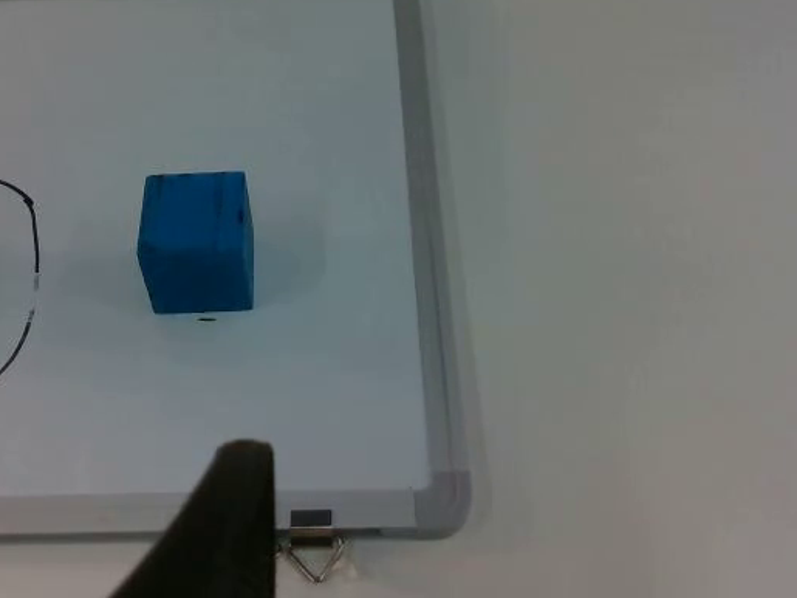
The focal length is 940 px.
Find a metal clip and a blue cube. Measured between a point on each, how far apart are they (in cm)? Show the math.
Metal clip: at (316, 561), depth ~ 38.7 cm
Blue cube: at (197, 242), depth ~ 42.4 cm
Offset in the image plane ~ 14.1 cm
Depth offset = 42.4 - 38.7 = 3.7 cm
Distance = sqrt(offset in the image plane**2 + depth offset**2) = sqrt(14.1**2 + 3.7**2) = 14.6 cm
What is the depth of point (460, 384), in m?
0.43
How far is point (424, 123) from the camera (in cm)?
54.2
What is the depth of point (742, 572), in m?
0.37
